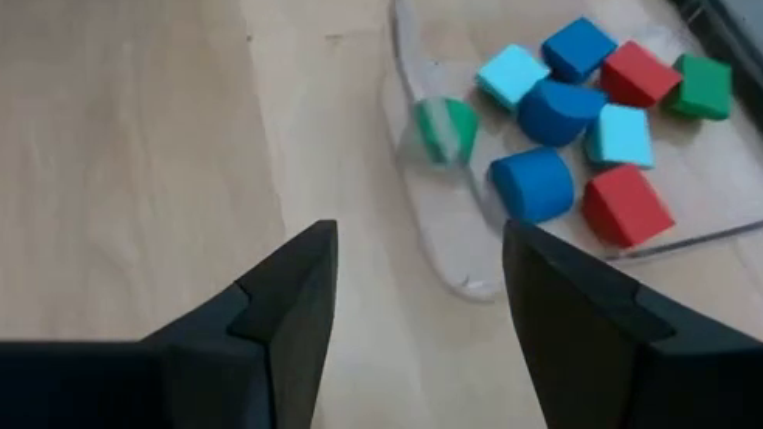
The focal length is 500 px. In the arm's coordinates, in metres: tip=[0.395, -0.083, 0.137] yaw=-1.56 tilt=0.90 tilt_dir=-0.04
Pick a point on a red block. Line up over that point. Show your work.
Red block: pixel (627, 214)
Going straight down, the gripper lands at: (378, 354)
Error right in the picture ≈ 0.124 m
Error up in the picture ≈ 0.063 m
Picture right, in the arm's axes = (cos(yaw), sin(yaw)) = (cos(-1.56), sin(-1.56)) = (0.011, -1.000)
Picture up, in the arm's axes = (-sin(yaw), cos(yaw)) = (1.000, 0.011)
Move = error right × picture right + error up × picture up = 0.124 × (0.011, -1.000) + 0.063 × (1.000, 0.011) = (0.064, -0.123) m
Target = tip + move = (0.395, -0.083) + (0.064, -0.123) = (0.459, -0.206) m
Distance to move = √(0.064² + (-0.123)²) = 0.139 m
Lined up before moving (within 0.02 m)? 0.139 ≥ 0.02, so no
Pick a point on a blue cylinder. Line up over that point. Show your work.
Blue cylinder: pixel (531, 174)
Going straight down, the gripper lands at: (378, 354)
Error right in the picture ≈ 0.077 m
Error up in the picture ≈ 0.083 m
Picture right, in the arm's axes = (cos(yaw), sin(yaw)) = (cos(-1.56), sin(-1.56)) = (0.011, -1.000)
Picture up, in the arm's axes = (-sin(yaw), cos(yaw)) = (1.000, 0.011)
Move = error right × picture right + error up × picture up = 0.077 × (0.011, -1.000) + 0.083 × (1.000, 0.011) = (0.084, -0.076) m
Target = tip + move = (0.395, -0.083) + (0.084, -0.076) = (0.479, -0.159) m
Distance to move = √(0.084² + (-0.076)²) = 0.113 m
Lined up before moving (within 0.02 m)? 0.113 ≥ 0.02, so no
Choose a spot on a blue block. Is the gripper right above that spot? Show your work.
Blue block: pixel (579, 47)
Going straight down, the gripper lands at: (378, 354)
Error right in the picture ≈ 0.119 m
Error up in the picture ≈ 0.170 m
Picture right, in the arm's axes = (cos(yaw), sin(yaw)) = (cos(-1.56), sin(-1.56)) = (0.011, -1.000)
Picture up, in the arm's axes = (-sin(yaw), cos(yaw)) = (1.000, 0.011)
Move = error right × picture right + error up × picture up = 0.119 × (0.011, -1.000) + 0.170 × (1.000, 0.011) = (0.171, -0.117) m
Target = tip + move = (0.395, -0.083) + (0.171, -0.117) = (0.566, -0.200) m
Distance to move = √(0.171² + (-0.117)²) = 0.207 m
Lined up (within 0.02 m)? 0.207 ≥ 0.02, so no
